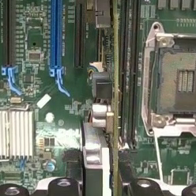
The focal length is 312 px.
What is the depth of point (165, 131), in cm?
27.4
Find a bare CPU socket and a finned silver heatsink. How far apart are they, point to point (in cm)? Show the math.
Bare CPU socket: at (183, 76), depth: about 27.8 cm
Finned silver heatsink: at (7, 131), depth: about 28.0 cm
Offset in the image plane: about 16.5 cm
Depth offset = 28.0 - 27.8 = 0.2 cm
Distance = sqrt(offset in the image plane^2 + depth offset^2) = sqrt(16.5^2 + 0.2^2) = 16.5 cm
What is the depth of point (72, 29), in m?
0.272
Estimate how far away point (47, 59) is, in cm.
27.6
